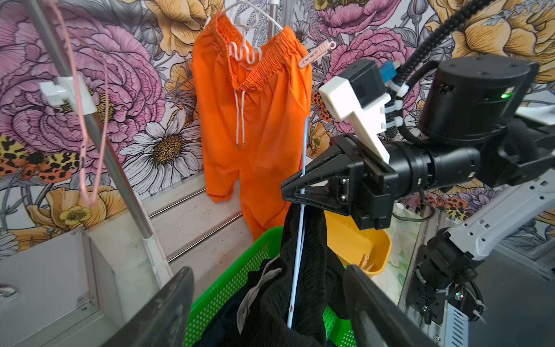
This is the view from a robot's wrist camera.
In terms of depth, which comes first from the camera: the spot at <169, 276> or the spot at <269, 217>?
the spot at <169, 276>

Answer this for the image: the spot at <377, 52> closer to the camera than the spot at <248, 93>? Write 1 for yes and 0 for no.
0

Say the depth of the spot at <166, 47>. [mm]
approx. 536 millimetres

